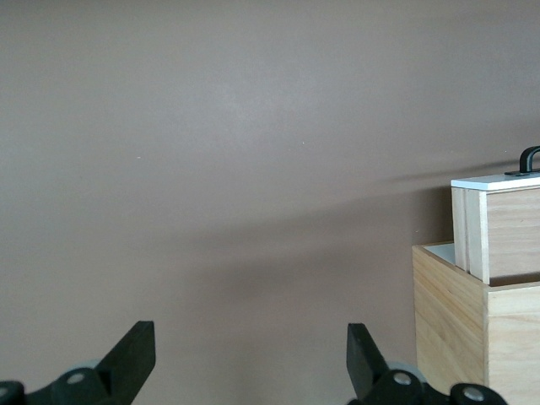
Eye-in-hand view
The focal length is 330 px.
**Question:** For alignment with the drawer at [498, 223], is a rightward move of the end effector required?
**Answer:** Yes

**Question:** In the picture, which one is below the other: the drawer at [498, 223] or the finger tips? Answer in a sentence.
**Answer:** In the picture, the finger tips are below the drawer at [498, 223].

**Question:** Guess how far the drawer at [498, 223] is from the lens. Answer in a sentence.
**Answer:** Along the camera's viewing axis, the drawer at [498, 223] is 450 millimeters out.

